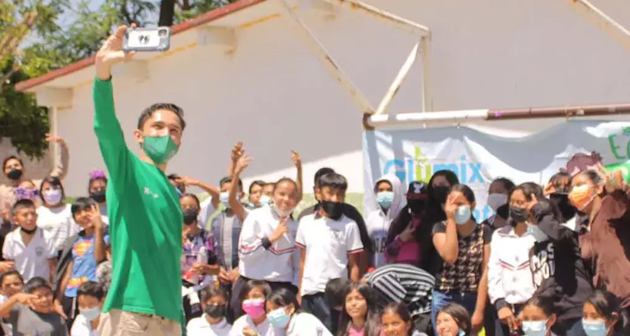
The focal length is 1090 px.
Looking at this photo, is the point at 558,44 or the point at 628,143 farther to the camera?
the point at 558,44

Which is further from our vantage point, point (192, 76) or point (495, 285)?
point (192, 76)

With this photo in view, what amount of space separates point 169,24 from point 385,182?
43.5 ft

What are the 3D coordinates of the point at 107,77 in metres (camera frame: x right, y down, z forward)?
(-0.82, -0.36, 4.35)

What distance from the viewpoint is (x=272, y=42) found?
37.4 ft

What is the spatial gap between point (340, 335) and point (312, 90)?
4682mm

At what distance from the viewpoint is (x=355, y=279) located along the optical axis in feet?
25.0

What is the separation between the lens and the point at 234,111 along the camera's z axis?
11.8m

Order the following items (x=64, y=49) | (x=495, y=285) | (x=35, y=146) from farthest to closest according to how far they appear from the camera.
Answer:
(x=64, y=49), (x=35, y=146), (x=495, y=285)

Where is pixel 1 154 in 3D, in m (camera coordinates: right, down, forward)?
(-6.11, -0.25, 21.33)

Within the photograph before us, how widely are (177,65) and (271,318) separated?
598 centimetres

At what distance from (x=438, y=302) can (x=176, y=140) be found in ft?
9.47

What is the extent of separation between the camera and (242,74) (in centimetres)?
1175

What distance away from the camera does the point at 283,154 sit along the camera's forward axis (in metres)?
11.3

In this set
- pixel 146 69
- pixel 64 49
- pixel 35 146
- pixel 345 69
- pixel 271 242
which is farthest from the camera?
pixel 64 49

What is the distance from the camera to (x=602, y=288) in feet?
19.9

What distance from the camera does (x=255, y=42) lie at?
457 inches

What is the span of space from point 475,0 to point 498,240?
143 inches

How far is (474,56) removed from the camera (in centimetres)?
974

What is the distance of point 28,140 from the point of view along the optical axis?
16560 millimetres

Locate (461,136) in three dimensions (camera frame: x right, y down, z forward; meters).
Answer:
(1.17, -0.25, 8.68)

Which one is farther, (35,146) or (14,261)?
(35,146)

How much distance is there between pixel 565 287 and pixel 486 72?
3.71m
